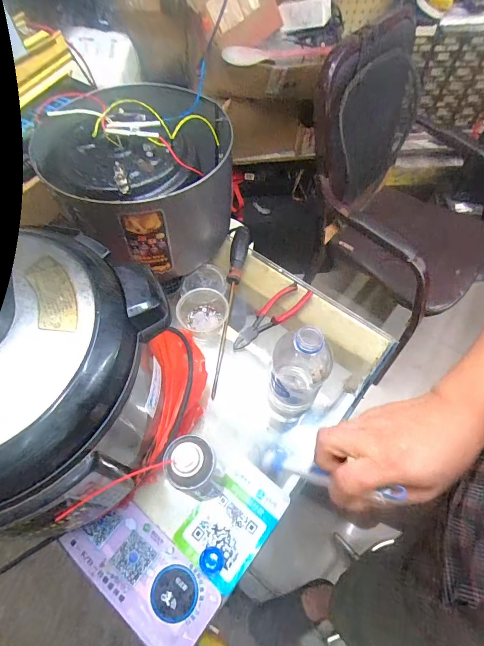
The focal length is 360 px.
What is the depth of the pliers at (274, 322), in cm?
56.6
